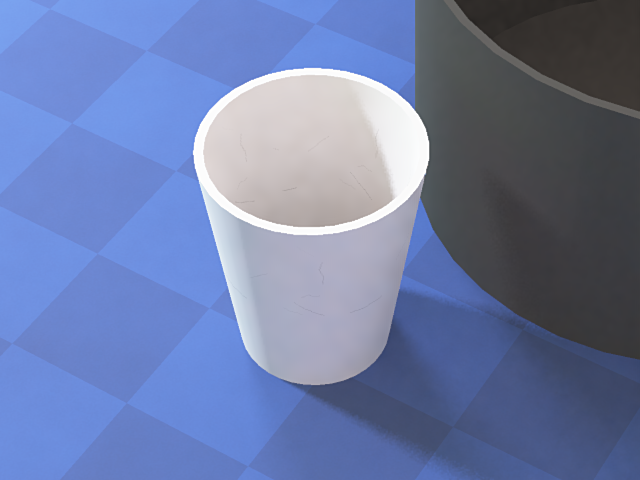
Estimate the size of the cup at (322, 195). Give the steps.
Real size ≈ 10.6 cm
Opposite edges: (288, 70), (369, 365)
Size in pixels = √((369 - 288)² + (365 - 70)²) = 306 px
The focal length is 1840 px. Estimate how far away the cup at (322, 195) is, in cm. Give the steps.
Depth = focal length · real size / size in pixels = 1840 · 10.6 / 306 = 63.7 cm
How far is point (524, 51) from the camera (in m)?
0.74
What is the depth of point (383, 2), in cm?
76.7
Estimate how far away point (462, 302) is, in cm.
65.7
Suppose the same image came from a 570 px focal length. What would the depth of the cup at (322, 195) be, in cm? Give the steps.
Depth = focal length · real size / size in pixels = 570 · 10.6 / 306 = 19.7 cm
